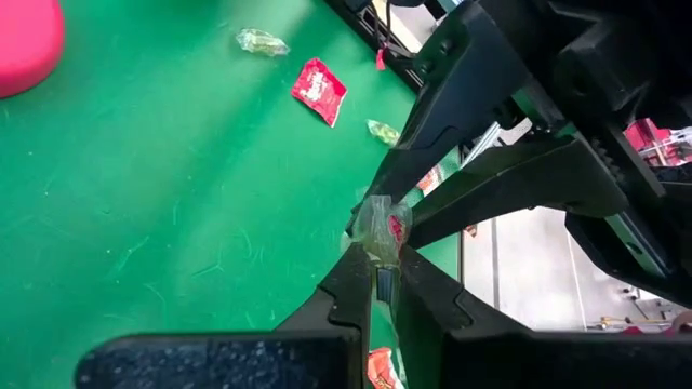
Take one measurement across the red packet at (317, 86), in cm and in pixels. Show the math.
Physical span ≈ 6.9 cm
Opposite edges: (300, 73), (339, 104)
Span in the image = √((339 − 300)² + (104 − 73)²) = 50 px
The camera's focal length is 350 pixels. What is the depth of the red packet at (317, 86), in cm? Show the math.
Distance from the camera = focal length × physical span ÷ span in the image = 350 × 6.9 ÷ 50 = 48.3 cm
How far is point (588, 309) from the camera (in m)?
3.285
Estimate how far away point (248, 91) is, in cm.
40.0
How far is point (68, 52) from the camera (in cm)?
28.5
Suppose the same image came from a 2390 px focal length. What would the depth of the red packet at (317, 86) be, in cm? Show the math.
Distance from the camera = focal length × physical span ÷ span in the image = 2390 × 6.9 ÷ 50 = 329.8 cm
